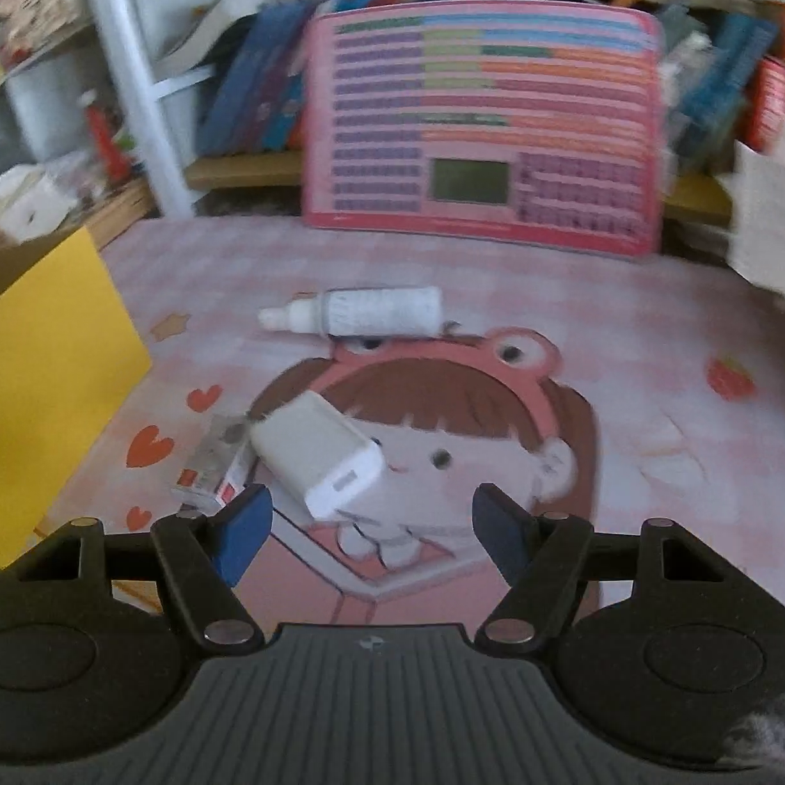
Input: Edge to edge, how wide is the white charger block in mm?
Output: 59
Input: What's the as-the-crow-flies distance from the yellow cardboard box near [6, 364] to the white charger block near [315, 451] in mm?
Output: 181
